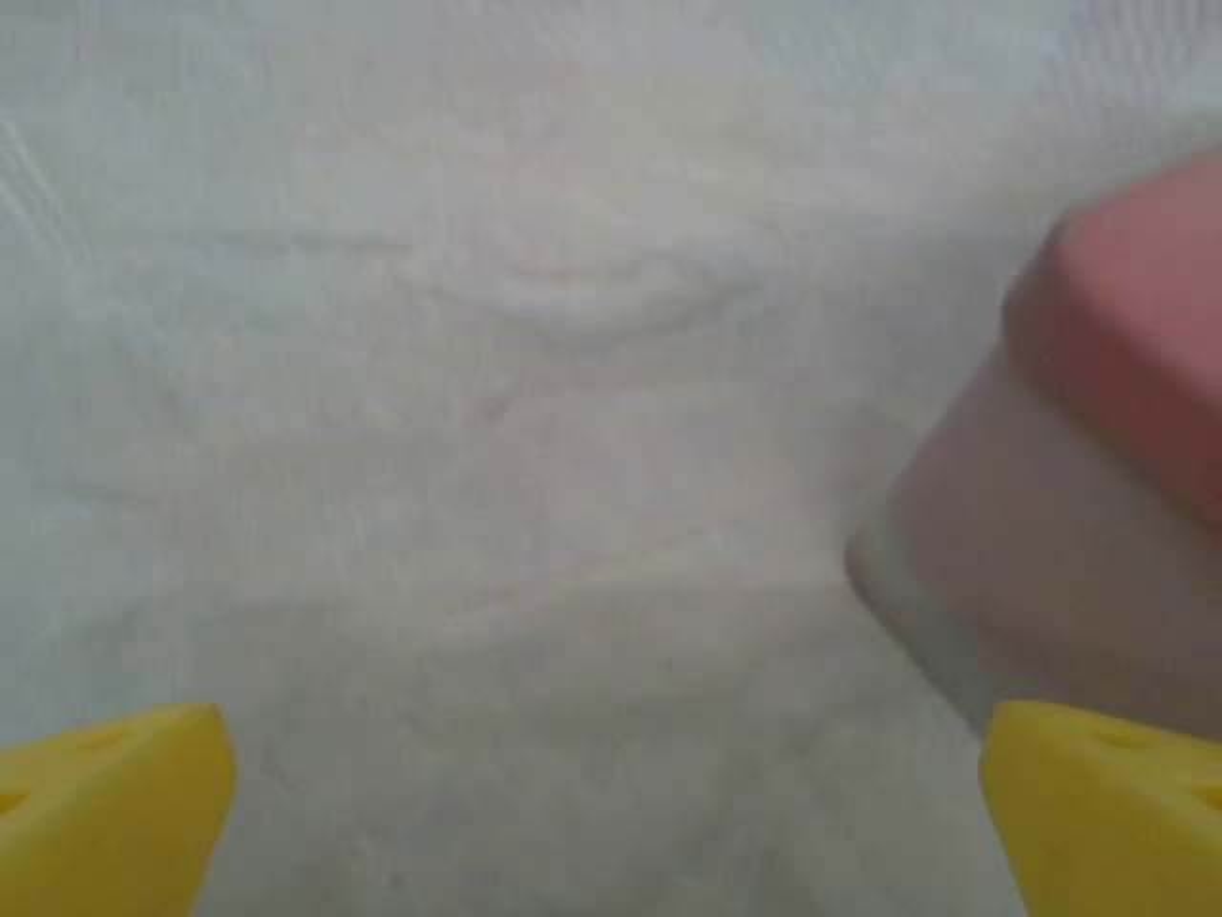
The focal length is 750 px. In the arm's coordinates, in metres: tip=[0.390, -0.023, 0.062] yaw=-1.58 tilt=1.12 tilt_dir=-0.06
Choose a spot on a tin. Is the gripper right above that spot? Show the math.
Tin: at (1087, 497)
Spot straight below the gripper: (580, 828)
Error right in the picture ≈ 0.065 m
Error up in the picture ≈ 0.029 m
Picture right, in the arm's axes = (cos(yaw), sin(yaw)) = (cos(-1.58), sin(-1.58)) = (-0.009, -1.000)
Picture up, in the arm's axes = (-sin(yaw), cos(yaw)) = (1.000, -0.009)
Move = error right × picture right + error up × picture up = 0.065 × (-0.009, -1.000) + 0.029 × (1.000, -0.009) = (0.028, -0.065) m
New position = tip + move = (0.390, -0.023) + (0.028, -0.065) = (0.418, -0.088) m
Distance to move = √(0.028² + (-0.065)²) = 0.071 m
Lined up (within 0.02 m)? 0.071 ≥ 0.02, so no
